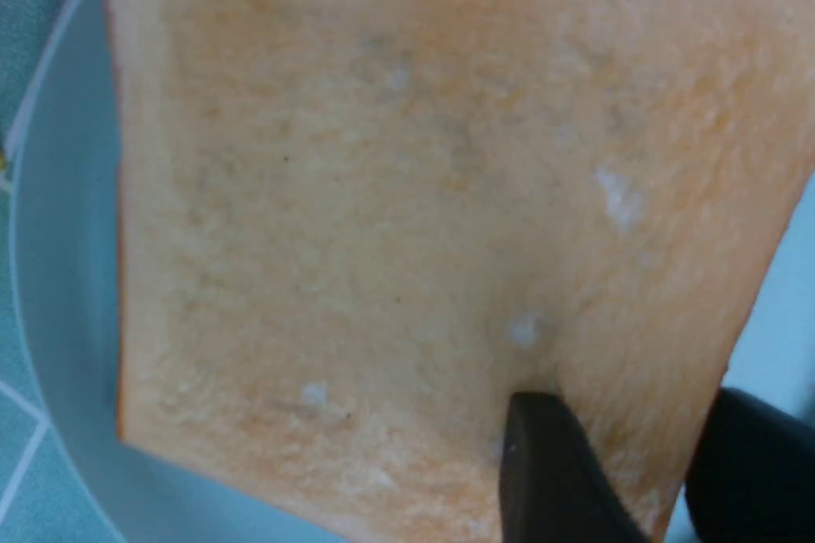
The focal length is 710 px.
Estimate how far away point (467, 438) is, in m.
0.114
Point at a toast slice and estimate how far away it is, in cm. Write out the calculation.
Position in the image: (392, 211)
Endpoints: (120, 258), (771, 258)
Size in the image = 771 - 120 = 651 px
Real size ≈ 9.7 cm
Distance from the camera = focal length × real size / size in the image = 710 × 9.7 / 651 = 10.6 cm
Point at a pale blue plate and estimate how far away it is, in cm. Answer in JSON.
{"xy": [61, 251], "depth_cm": 16.4}
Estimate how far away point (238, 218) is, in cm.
11.3
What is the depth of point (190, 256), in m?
0.115
